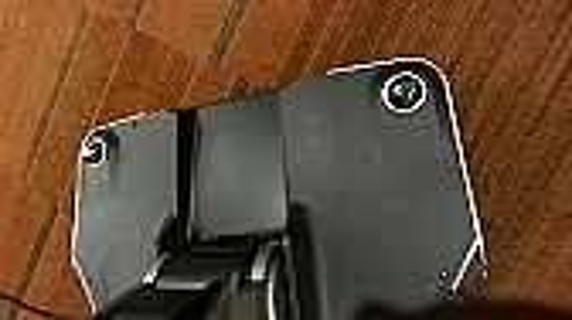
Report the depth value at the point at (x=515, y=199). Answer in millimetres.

Roughly 592 mm from the viewpoint.

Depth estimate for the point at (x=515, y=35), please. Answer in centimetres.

Roughly 60.3 cm from the viewpoint.

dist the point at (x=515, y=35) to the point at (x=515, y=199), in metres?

Looks like 0.321 m.

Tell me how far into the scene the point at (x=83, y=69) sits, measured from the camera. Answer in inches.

Depth: 37.2 in.

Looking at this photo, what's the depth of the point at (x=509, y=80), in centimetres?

Its depth is about 60.2 cm.

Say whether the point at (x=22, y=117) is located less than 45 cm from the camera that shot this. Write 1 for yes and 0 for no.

0

